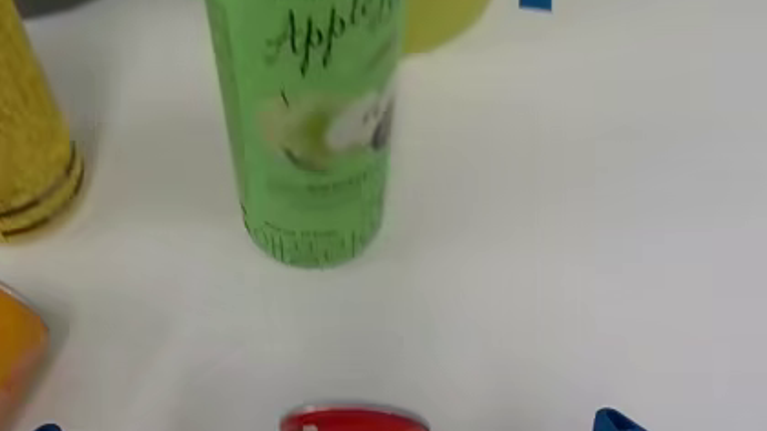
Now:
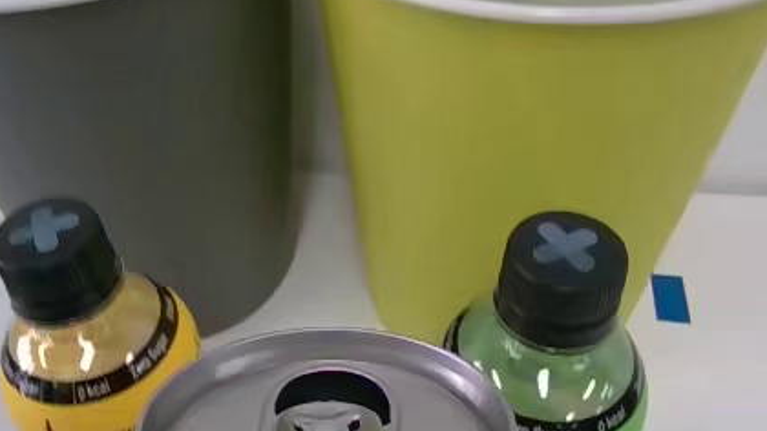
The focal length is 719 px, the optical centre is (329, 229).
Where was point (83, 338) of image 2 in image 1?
out of view
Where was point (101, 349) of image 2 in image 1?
out of view
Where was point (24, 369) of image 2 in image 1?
out of view
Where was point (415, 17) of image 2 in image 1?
out of view
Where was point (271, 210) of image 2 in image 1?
out of view
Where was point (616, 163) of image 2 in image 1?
out of view
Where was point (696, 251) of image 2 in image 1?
out of view
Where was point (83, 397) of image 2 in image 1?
out of view
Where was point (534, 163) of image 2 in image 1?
out of view
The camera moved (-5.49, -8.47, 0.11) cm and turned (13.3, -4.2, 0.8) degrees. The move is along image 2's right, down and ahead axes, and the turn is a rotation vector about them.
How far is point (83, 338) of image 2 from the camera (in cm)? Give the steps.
In image 1: out of view, so can't triangulate
Depth ≈ 20.0 cm
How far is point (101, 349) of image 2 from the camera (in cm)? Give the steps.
In image 1: out of view, so can't triangulate
Depth ≈ 20.3 cm
